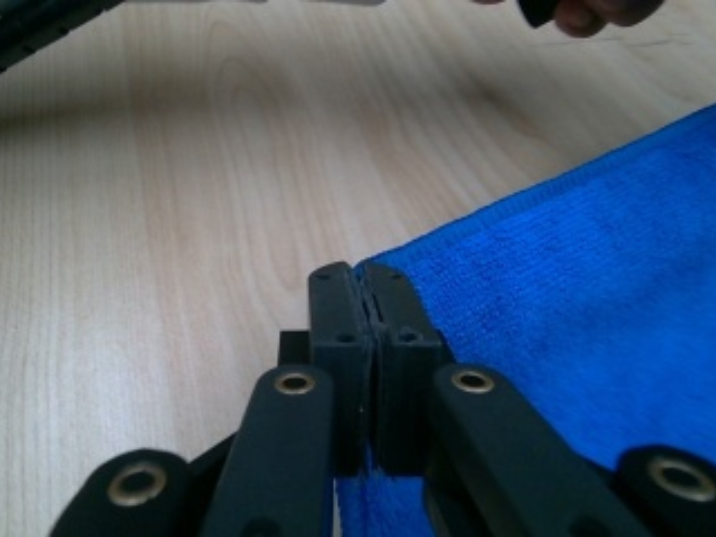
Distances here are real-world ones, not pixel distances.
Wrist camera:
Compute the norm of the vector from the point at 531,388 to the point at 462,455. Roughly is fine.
Approx. 10 cm.
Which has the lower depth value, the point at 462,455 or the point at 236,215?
The point at 462,455.
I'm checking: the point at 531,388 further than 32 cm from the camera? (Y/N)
N.
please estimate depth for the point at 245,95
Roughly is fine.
Approx. 21 cm.
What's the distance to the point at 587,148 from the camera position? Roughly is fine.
Approx. 23 cm.
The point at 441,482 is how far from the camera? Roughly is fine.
Approx. 7 cm.
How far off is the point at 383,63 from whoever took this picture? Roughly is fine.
Approx. 24 cm.
